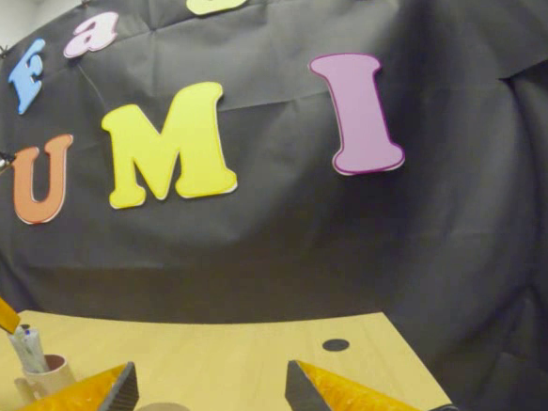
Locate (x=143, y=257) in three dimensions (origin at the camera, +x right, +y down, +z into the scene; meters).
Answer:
(-0.314, 0.140, 0.673)

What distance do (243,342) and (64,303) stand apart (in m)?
0.59

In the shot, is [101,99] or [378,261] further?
[101,99]

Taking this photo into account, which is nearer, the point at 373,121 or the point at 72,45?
the point at 373,121

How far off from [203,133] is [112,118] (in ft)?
0.99

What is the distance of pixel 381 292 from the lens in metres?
0.62

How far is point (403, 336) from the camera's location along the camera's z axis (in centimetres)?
60.6

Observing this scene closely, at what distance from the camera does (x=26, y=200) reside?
768 millimetres

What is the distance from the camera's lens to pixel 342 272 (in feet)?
2.06

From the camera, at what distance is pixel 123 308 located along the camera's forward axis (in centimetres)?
68.9

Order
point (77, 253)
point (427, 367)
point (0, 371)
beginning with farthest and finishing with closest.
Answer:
point (77, 253), point (427, 367), point (0, 371)

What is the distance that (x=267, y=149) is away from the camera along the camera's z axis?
629 millimetres

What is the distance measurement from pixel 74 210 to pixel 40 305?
413 millimetres

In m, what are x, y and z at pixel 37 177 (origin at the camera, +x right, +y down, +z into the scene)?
(-0.762, -0.131, 0.766)

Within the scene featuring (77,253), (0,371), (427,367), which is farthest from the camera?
(77,253)

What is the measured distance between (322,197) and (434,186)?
25.4 centimetres

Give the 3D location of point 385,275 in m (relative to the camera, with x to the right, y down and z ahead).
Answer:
(0.250, 0.162, 0.614)

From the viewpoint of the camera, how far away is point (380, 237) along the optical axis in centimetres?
60.6

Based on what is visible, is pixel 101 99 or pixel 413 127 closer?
pixel 413 127

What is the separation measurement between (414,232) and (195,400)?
548 millimetres

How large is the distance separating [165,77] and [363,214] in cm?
61.8

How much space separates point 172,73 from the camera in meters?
0.70

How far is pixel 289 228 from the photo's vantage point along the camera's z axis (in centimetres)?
62.4
